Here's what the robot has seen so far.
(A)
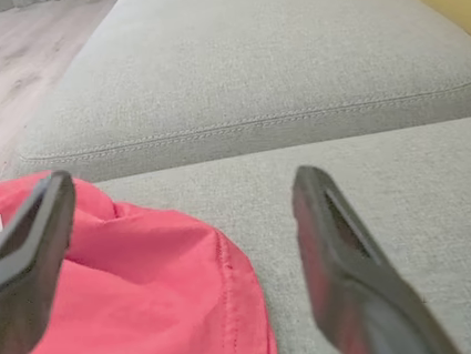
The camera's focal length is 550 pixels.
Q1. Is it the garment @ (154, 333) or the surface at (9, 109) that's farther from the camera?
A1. the surface at (9, 109)

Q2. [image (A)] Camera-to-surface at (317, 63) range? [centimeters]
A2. 59 cm

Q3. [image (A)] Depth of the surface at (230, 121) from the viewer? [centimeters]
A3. 55 cm

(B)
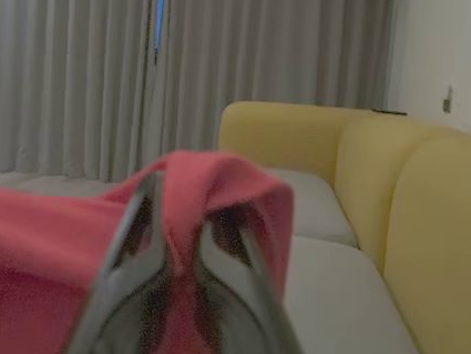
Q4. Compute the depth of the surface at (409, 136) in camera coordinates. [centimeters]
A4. 160 cm

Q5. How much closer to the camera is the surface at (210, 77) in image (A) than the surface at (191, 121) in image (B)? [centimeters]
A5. 303 cm

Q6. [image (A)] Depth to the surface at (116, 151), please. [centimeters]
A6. 55 cm

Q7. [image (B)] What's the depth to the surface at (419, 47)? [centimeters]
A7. 270 cm

